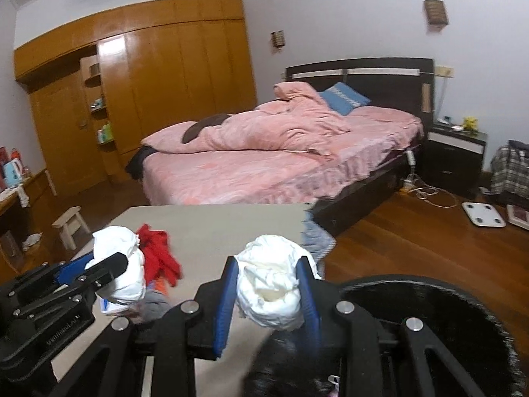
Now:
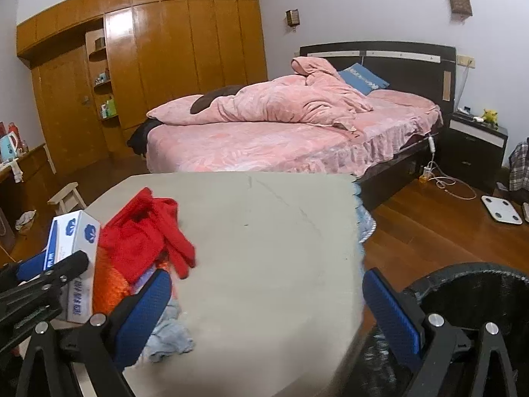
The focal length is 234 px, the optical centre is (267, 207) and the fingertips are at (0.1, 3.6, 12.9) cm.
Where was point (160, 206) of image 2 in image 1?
[156, 238]
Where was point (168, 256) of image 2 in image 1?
[162, 272]
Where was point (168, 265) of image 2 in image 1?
[162, 278]
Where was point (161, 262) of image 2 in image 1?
[158, 277]
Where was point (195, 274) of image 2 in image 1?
[182, 283]
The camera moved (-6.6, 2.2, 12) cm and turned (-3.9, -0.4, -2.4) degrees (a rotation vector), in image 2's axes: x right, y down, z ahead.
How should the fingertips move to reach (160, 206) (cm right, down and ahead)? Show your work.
Same point in image 1: (156, 238)
Lens distortion: too large to triangulate
Estimated depth: about 27.2 cm
Right of the camera: about -13.5 cm
Down from the camera: about 0.0 cm
Offset = (right, down, depth) - fingertips = (-13.5, 0.0, 27.2) - (0.1, 3.6, 12.9) = (-13.6, -3.6, 14.3) cm
Would the fingertips close on that exact spot? no
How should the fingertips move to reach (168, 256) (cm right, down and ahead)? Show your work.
Same point in image 1: (162, 272)
Lens distortion: too large to triangulate
Estimated depth: about 26.7 cm
Right of the camera: about -12.3 cm
Down from the camera: about 6.1 cm
Offset = (right, down, depth) - fingertips = (-12.3, 6.1, 26.7) - (0.1, 3.6, 12.9) = (-12.4, 2.5, 13.8) cm
Would the fingertips close on that exact spot? no
